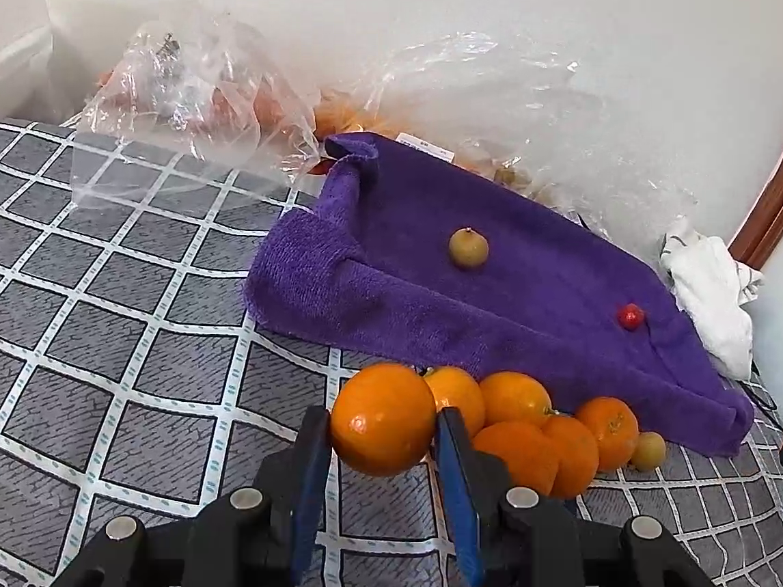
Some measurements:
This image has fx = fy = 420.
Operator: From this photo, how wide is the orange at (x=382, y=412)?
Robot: The orange at (x=382, y=412): about 2.8 cm.
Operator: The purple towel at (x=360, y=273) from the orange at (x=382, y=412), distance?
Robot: Somewhere around 8.3 cm.
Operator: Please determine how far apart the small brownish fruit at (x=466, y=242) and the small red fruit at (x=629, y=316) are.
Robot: Around 17.3 cm, point to point.
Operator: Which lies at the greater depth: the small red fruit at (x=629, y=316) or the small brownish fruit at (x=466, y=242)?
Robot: The small red fruit, it's more distant.
